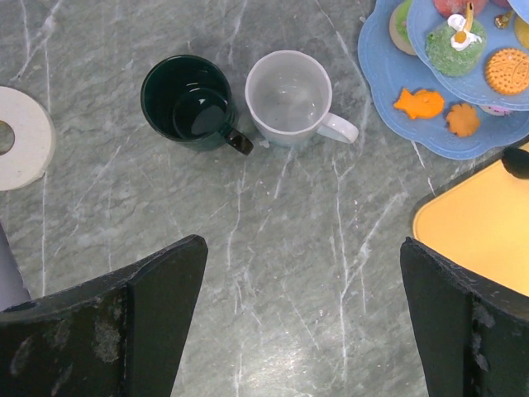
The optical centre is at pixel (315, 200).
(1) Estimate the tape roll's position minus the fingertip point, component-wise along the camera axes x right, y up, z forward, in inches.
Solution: (-14.0, 2.1, 10.2)
